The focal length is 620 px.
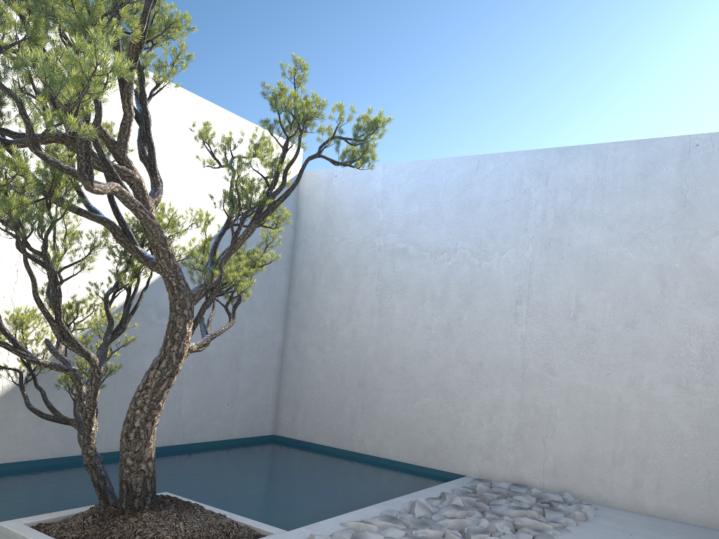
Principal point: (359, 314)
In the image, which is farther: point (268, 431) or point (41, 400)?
point (268, 431)

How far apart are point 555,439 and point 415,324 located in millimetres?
1556

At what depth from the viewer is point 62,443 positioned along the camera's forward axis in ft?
14.7

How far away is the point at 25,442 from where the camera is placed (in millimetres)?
4252

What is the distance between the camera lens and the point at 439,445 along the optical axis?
17.6 feet

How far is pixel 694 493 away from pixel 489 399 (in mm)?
1598

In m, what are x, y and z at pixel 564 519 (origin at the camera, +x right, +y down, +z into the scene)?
(1.31, 1.31, 3.96)

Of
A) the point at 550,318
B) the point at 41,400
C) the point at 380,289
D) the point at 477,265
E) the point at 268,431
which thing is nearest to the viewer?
the point at 41,400

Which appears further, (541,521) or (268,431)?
(268,431)

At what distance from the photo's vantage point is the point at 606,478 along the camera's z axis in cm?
460

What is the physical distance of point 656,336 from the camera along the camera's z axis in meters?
4.51

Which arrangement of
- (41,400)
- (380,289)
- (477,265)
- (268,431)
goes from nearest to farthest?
(41,400)
(477,265)
(380,289)
(268,431)

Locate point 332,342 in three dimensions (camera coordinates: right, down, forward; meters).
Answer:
(-0.27, 0.28, 6.09)

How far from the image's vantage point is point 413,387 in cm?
556

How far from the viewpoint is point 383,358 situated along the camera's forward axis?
5754 mm

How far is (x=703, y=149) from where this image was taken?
445 cm

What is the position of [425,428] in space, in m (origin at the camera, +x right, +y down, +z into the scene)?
(0.58, 1.00, 5.45)

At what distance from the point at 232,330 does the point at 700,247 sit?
392 cm

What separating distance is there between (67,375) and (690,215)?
14.1 ft

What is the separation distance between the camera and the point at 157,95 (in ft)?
16.4

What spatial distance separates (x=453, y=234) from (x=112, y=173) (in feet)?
10.8

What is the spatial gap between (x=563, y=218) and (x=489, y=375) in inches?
55.3

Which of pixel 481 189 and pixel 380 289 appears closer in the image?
pixel 481 189
